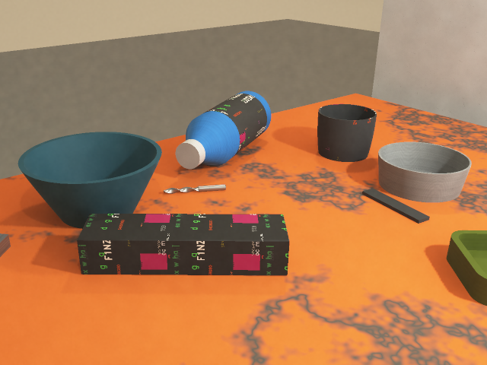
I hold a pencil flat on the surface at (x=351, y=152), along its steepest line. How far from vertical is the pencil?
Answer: approximately 7°
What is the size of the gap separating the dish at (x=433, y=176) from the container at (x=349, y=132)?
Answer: approximately 3.5 cm
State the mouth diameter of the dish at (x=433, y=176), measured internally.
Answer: approximately 8.8 cm
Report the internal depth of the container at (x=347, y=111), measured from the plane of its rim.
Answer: approximately 5.0 cm
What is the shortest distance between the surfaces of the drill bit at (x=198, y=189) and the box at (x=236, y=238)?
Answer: approximately 10.2 cm
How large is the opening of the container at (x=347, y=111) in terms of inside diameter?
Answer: approximately 6.5 cm
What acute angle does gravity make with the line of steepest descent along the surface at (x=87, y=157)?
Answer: approximately 27°
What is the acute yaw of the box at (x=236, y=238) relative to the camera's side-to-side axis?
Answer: approximately 2°
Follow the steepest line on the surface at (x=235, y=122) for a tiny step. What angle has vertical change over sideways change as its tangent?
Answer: approximately 49°
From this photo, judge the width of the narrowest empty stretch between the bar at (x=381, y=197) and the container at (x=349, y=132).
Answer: approximately 8.0 cm
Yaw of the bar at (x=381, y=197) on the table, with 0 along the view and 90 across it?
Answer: approximately 33°
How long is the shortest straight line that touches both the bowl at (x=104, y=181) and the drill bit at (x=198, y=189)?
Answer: approximately 3.0 cm
